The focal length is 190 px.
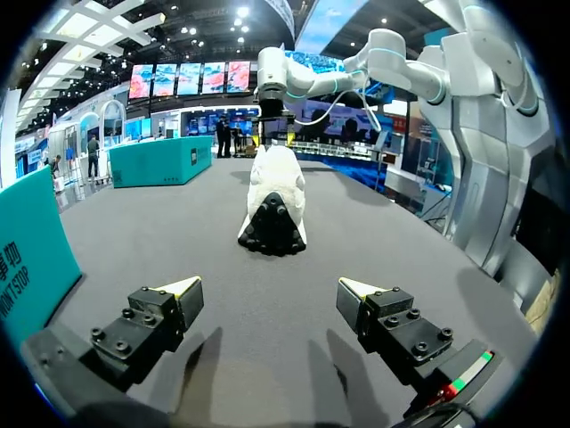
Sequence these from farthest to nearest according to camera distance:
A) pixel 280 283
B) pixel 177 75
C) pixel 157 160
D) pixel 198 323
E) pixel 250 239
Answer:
pixel 177 75 > pixel 157 160 > pixel 250 239 > pixel 280 283 > pixel 198 323

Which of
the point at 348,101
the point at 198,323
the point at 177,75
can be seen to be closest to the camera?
the point at 198,323

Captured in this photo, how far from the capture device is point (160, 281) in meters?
0.164

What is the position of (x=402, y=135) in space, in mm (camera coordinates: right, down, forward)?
(2919, -1866, 3498)

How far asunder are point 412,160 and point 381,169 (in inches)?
55.22

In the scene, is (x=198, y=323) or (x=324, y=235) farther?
(x=324, y=235)

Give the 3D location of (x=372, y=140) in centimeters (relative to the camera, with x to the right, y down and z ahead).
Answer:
(147.9, -115.8, 256.1)

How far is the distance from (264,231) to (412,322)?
0.186 meters

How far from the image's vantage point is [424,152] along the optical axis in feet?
6.230

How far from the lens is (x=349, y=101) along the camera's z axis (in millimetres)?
2572

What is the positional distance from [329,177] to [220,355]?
0.677 meters

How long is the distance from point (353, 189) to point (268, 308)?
503 millimetres

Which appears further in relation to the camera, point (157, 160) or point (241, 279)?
point (157, 160)

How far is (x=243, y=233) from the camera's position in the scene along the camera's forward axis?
24.3 cm

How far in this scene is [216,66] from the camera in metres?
4.010

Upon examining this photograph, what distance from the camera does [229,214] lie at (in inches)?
13.25

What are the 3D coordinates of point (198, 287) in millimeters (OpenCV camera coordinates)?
(-45, 41, 92)

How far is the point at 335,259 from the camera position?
0.741ft

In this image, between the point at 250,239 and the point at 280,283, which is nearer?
the point at 280,283

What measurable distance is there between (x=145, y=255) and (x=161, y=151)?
1.250ft

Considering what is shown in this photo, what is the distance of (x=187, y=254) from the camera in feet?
0.703

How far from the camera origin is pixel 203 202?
1.253 ft

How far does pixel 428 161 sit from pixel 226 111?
528.4cm
